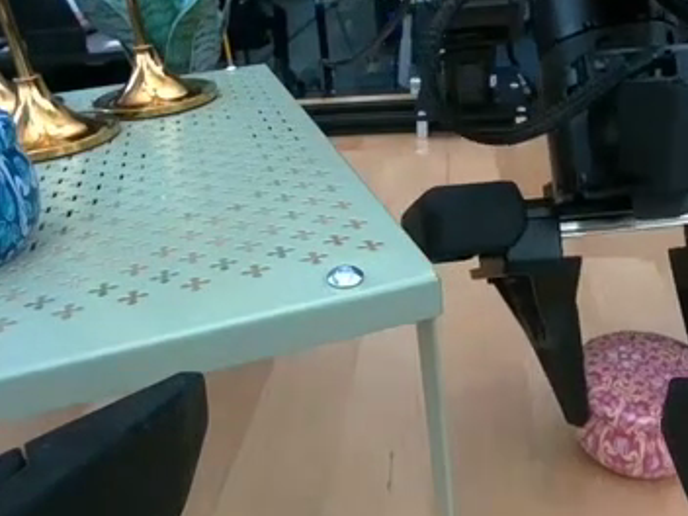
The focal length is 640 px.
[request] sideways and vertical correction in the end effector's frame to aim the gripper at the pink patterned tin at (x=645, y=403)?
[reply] 10 cm right / 8 cm down
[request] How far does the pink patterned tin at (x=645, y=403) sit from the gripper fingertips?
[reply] 18 cm
